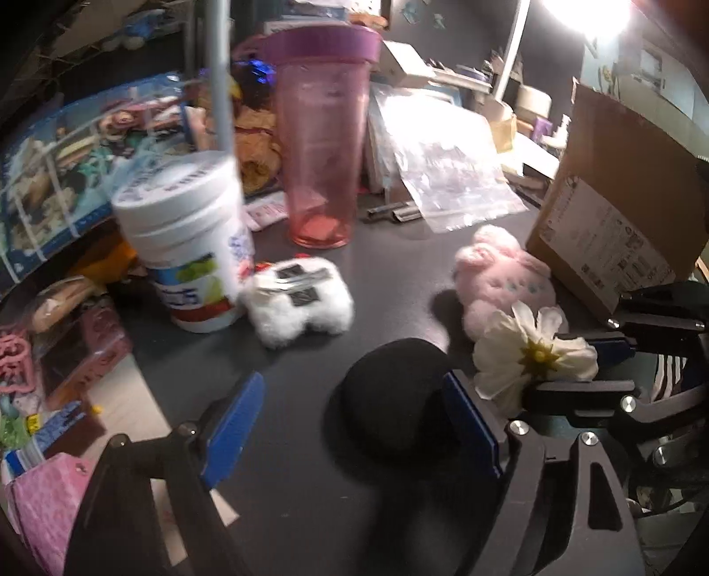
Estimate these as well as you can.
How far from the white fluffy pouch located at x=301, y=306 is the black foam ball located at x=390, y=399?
6.7 centimeters
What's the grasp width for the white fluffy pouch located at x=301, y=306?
6.0 centimeters
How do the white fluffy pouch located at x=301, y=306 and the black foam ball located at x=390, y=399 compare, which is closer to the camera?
the black foam ball
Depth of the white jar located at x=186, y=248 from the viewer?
11.0 centimeters
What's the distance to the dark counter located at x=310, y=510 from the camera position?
9.3 centimeters
